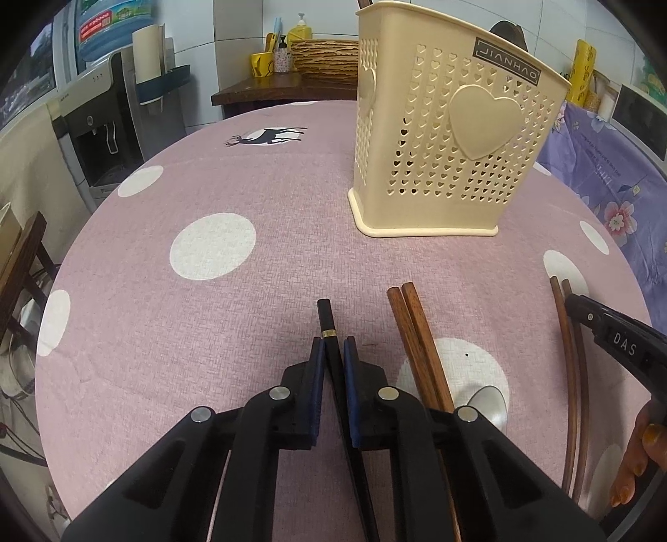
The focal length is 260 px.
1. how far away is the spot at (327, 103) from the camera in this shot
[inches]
About 15.9 inches.
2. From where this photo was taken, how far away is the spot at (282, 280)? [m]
0.156 meters or so.
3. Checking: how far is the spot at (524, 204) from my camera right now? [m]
About 0.238 meters.
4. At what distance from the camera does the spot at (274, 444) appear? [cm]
About 6.1 centimeters.
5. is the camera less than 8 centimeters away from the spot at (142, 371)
no
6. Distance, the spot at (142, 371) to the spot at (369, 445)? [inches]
My estimate is 5.2 inches.
